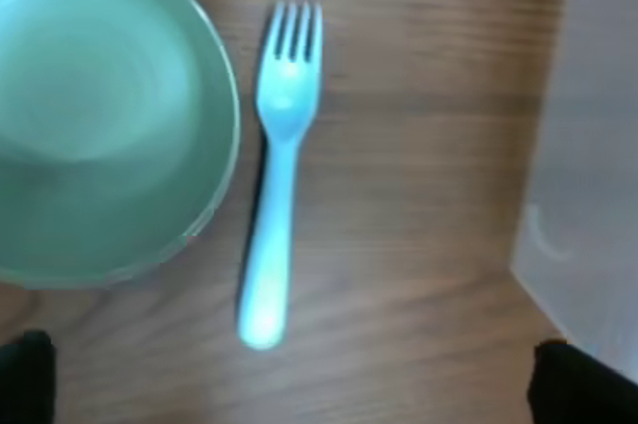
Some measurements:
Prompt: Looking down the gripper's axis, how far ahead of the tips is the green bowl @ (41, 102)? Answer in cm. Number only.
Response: 13.2

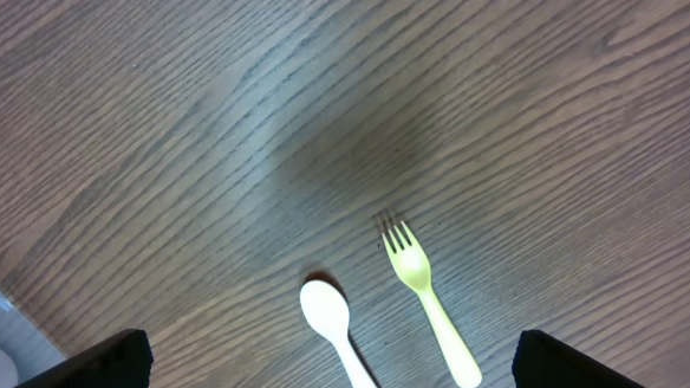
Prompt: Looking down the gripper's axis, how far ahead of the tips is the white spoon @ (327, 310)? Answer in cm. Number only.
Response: 16.3

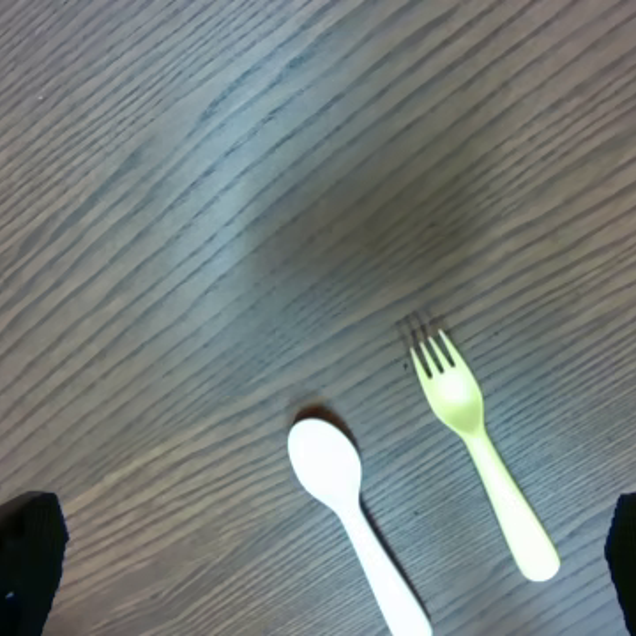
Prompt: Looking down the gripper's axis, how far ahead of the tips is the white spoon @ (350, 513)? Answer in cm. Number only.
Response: 16.1

